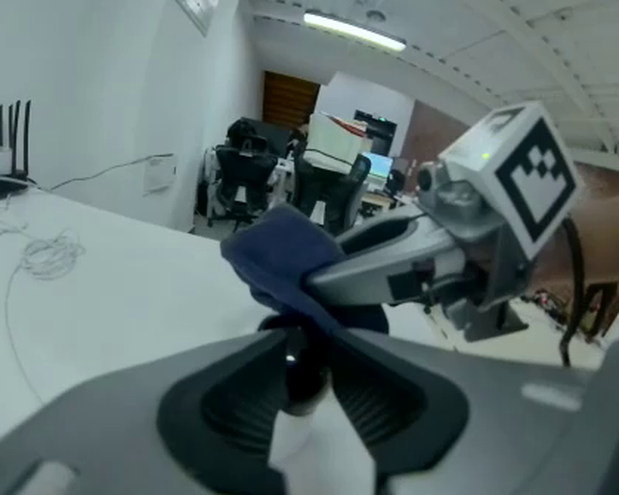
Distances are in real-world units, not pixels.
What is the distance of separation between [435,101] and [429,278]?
4.374 m

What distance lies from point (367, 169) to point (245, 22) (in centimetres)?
254.8

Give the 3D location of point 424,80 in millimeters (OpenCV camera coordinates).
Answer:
(1879, -2595, 2735)

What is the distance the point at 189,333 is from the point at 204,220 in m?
2.226

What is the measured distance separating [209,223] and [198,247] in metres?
1.931

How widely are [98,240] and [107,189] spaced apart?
2.159 feet

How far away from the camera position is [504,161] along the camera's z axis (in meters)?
0.085

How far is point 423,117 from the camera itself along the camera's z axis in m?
3.905

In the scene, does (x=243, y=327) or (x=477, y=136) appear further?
(x=243, y=327)

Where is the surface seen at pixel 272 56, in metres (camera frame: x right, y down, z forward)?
(-0.599, -3.174, 2.893)

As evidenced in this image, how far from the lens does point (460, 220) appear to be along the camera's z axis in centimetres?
11.8

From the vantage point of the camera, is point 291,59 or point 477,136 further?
point 291,59

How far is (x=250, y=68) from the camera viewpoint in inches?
106.05

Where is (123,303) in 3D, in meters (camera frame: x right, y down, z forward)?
(-0.220, 0.073, 0.217)

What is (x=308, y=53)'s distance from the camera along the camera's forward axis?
262.7 cm

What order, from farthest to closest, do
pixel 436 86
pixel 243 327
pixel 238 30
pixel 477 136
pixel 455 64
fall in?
pixel 436 86, pixel 455 64, pixel 238 30, pixel 243 327, pixel 477 136

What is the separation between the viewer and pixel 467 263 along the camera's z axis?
4.80 inches

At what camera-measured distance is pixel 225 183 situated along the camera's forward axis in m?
1.819

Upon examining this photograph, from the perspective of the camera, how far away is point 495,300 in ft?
0.366

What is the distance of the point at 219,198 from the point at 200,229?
39.3cm

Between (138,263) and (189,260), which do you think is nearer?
(138,263)

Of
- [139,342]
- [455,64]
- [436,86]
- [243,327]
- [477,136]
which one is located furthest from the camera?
[436,86]

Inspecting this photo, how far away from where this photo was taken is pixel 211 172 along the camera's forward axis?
2.069 meters
